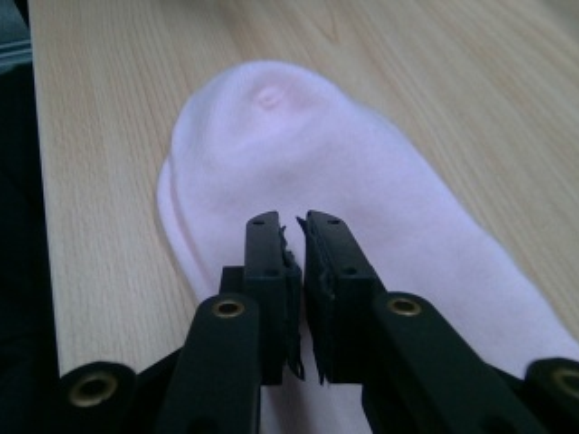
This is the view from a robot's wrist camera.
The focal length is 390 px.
> Estimate the distance between the camera and pixel column 480, row 250.
Roughly 0.116 metres from the viewpoint.
> Estimate the distance between the camera and the sock at column 284, row 136.
Roughly 0.129 metres from the viewpoint.
> Estimate the distance between the camera and pixel column 404, row 80.
Roughly 0.164 metres from the viewpoint.
> Estimate the distance between the camera and pixel column 391, row 219.
Roughly 0.121 metres from the viewpoint.
> Estimate the distance between the camera and pixel column 303, row 415.
Roughly 0.092 metres from the viewpoint.
